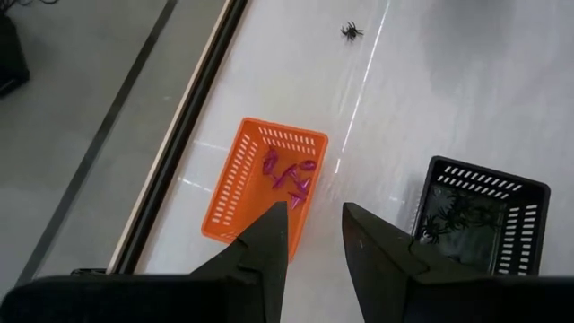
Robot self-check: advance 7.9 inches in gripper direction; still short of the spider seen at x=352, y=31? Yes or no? yes
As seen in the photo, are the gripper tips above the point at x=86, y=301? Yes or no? Yes.
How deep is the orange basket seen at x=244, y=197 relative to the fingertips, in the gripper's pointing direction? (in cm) I'd say 25.7 centimetres.
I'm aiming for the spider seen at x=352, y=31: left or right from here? Confirmed: right.
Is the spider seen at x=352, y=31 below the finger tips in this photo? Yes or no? No.
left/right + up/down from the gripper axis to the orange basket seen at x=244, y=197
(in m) You'd move 0.072 metres left and 0.121 metres down.
